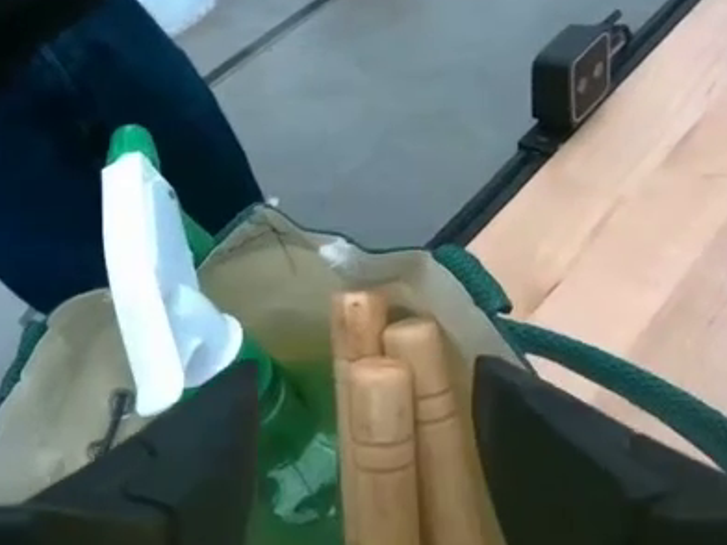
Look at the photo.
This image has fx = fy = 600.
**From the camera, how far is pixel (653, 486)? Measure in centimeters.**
6.5

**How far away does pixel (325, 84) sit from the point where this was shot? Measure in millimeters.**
2109

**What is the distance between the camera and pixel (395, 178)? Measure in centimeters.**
170.1

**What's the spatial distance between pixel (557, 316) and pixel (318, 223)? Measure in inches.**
53.6

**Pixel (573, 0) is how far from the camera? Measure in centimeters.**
210.9

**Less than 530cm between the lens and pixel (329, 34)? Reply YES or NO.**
YES

